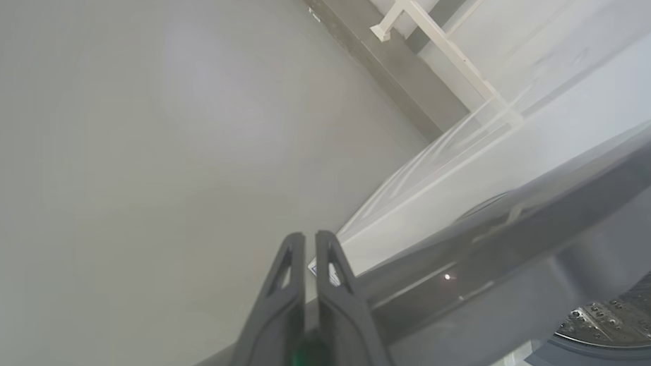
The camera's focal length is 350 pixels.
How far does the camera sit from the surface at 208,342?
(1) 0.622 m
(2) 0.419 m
1
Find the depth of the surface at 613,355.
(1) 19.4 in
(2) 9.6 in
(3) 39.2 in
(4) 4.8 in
1
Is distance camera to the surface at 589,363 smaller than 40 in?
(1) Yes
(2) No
1
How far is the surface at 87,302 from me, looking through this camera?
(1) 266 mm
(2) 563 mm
2
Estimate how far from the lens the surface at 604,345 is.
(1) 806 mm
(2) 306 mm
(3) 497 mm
3
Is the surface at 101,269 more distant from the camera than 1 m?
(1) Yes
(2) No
2
